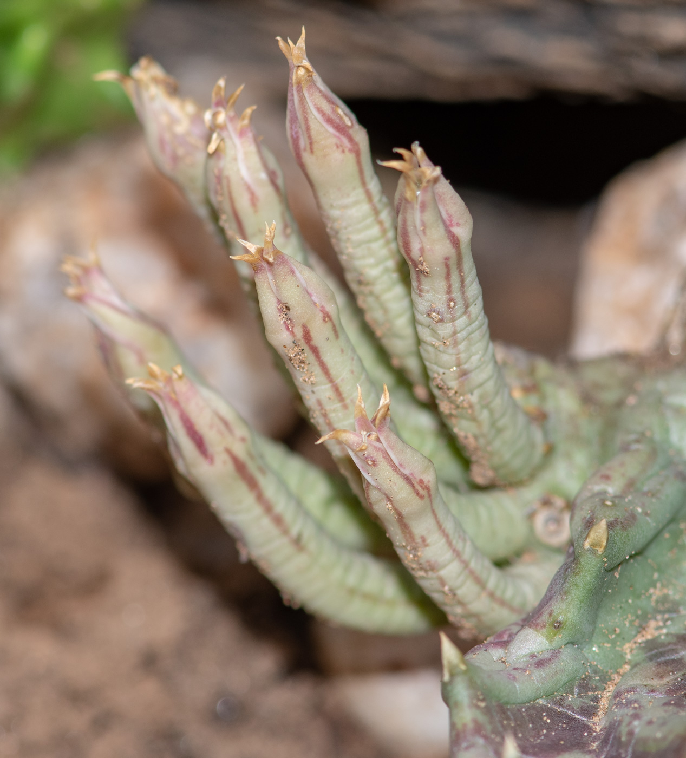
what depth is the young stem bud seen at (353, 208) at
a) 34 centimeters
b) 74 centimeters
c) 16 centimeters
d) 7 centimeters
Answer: d
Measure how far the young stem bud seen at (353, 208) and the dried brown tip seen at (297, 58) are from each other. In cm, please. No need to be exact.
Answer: 1 centimeter.
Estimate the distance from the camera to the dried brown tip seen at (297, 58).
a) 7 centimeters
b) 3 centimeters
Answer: a
